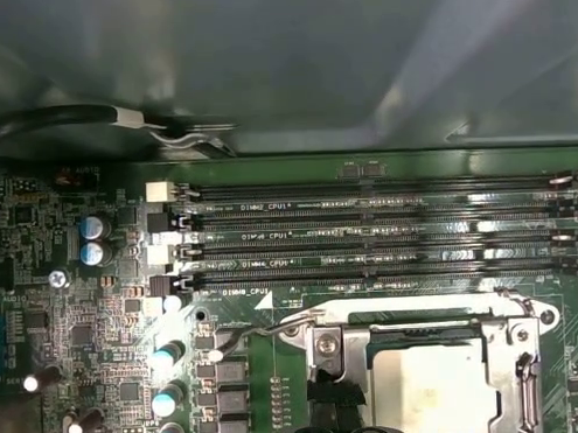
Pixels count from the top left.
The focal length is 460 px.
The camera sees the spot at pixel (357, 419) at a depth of 13.6 cm.
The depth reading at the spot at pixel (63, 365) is 16.9 cm.
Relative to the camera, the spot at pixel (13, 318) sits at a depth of 17.0 cm.
